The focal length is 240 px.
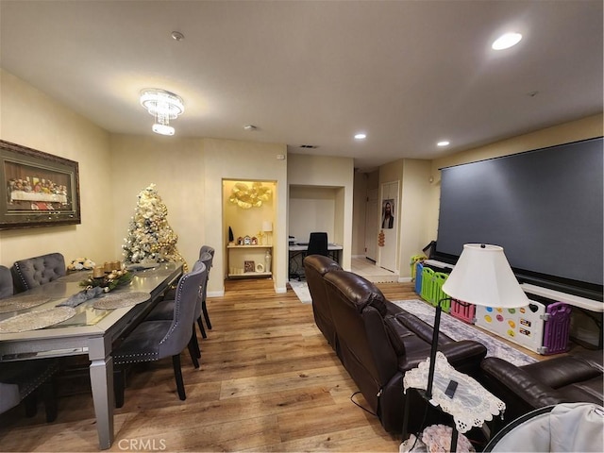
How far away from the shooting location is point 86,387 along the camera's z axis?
207 cm

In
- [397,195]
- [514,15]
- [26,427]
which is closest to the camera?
[514,15]

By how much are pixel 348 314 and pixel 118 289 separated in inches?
79.9

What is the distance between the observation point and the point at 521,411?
126 centimetres

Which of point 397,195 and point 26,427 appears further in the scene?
point 397,195

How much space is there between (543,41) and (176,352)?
3.51 m

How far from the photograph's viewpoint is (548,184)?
301cm

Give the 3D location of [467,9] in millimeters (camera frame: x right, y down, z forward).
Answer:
(964, -1260, 1390)

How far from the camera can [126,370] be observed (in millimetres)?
2141

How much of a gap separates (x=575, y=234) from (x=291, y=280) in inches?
175

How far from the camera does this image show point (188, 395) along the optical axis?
2006 millimetres

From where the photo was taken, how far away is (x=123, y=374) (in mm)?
1904

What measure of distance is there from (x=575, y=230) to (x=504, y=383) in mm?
2588

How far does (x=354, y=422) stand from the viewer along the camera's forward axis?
69.7 inches

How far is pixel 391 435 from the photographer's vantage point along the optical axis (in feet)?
5.49

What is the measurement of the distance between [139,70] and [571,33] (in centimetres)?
318

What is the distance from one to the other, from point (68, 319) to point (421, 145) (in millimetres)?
4973

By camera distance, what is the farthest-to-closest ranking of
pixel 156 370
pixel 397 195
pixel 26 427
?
1. pixel 397 195
2. pixel 156 370
3. pixel 26 427

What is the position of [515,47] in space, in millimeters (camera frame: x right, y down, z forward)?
(1520, -1272, 1698)

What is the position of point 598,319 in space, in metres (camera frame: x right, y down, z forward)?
(3.42, 1.07, 2.75)

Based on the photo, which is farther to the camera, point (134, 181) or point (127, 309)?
point (134, 181)

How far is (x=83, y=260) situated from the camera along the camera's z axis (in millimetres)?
2945

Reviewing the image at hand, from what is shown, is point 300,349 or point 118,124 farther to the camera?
point 118,124
